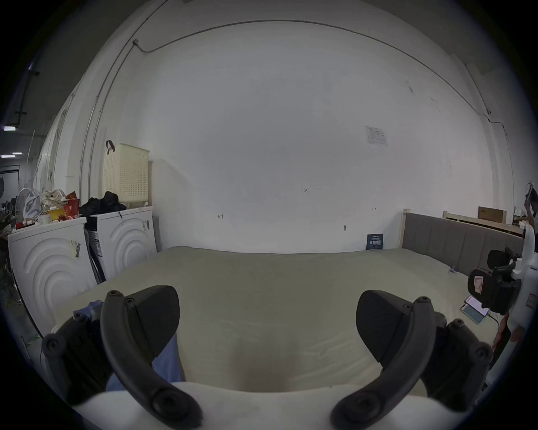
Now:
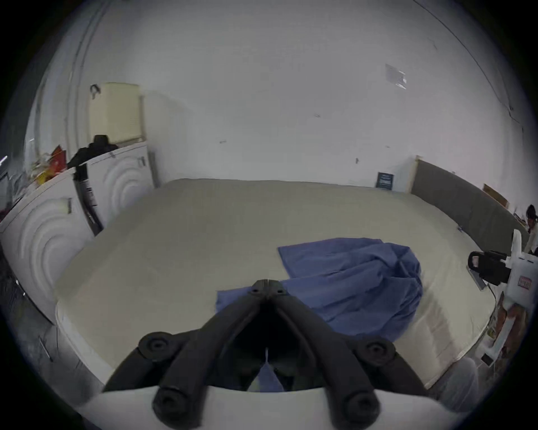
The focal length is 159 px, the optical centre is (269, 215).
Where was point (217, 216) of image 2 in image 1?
[208, 288]
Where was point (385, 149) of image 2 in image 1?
[372, 211]
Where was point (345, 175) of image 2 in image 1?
[334, 243]
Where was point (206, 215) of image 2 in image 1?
[199, 286]
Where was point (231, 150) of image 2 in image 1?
[227, 224]
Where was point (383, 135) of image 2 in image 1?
[369, 197]
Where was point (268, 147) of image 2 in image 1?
[260, 222]
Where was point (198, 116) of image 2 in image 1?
[199, 190]
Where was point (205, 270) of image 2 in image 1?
[191, 334]
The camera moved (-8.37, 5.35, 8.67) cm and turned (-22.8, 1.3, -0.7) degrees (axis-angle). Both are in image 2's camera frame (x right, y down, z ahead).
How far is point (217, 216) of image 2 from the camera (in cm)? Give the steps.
Same point in image 1: (208, 288)
Lens distortion: too large to triangulate
Depth by eye ≈ 65.3 cm
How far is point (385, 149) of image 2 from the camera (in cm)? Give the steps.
Same point in image 1: (372, 211)
Lens distortion: too large to triangulate
Depth by eye ≈ 93.6 cm
